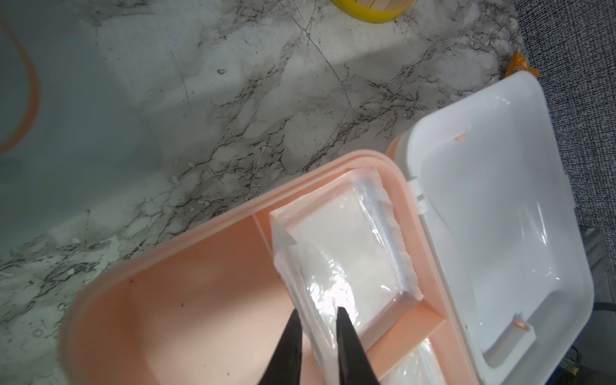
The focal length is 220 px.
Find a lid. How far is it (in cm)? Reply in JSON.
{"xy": [478, 159], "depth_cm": 15.9}
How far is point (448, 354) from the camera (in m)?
0.13
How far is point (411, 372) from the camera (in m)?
0.13
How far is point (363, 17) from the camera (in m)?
0.24
